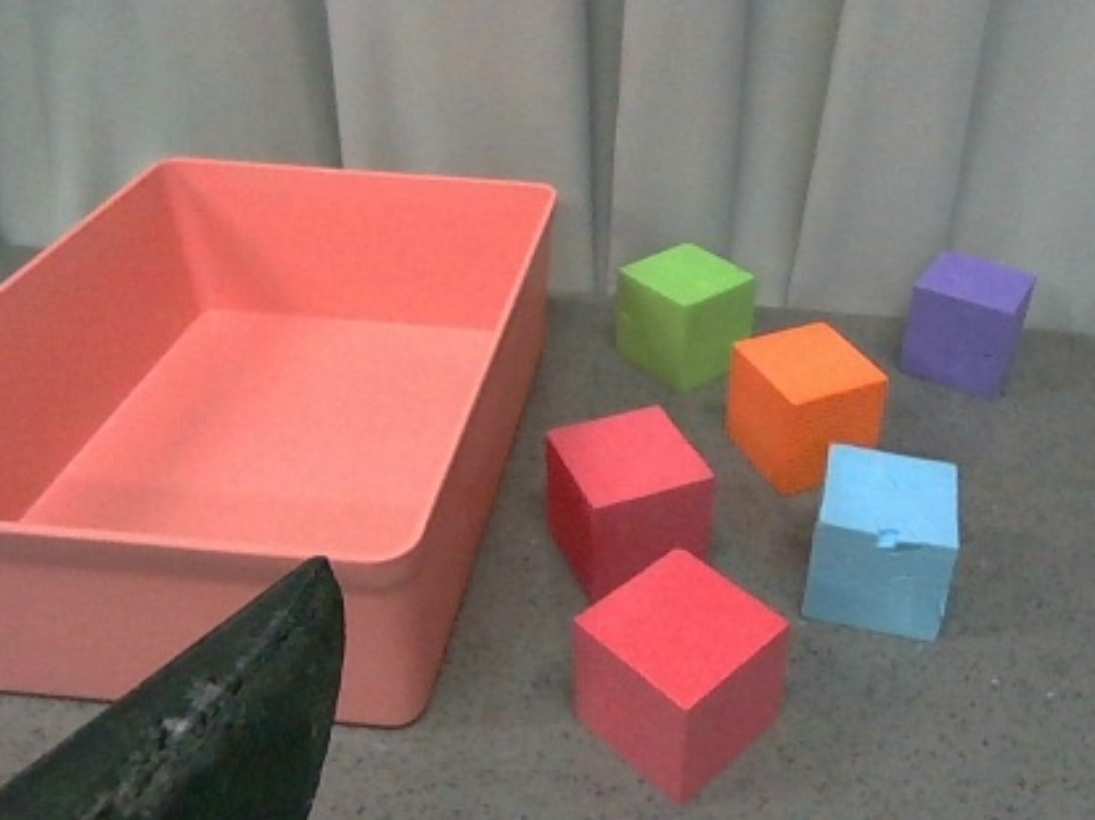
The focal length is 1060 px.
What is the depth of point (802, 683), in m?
0.454
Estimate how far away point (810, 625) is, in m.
0.483
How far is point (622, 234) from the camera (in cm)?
71.0
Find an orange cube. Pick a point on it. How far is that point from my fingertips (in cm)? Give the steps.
Where the fingertips would meet: pixel (785, 598), depth ~ 10.2 cm
Orange cube: pixel (805, 392), depth ~ 53.2 cm
Ahead = object depth - fingertip depth = 53.2 - 10.2 = 43.0 cm
Right of the fingertips ~ 5.3 cm
Down from the fingertips ~ -2.6 cm
Distance = sqrt(ahead**2 + right**2 + down**2) = sqrt(43.0**2 + 5.3**2 + (-2.6)**2) = 43.4 cm
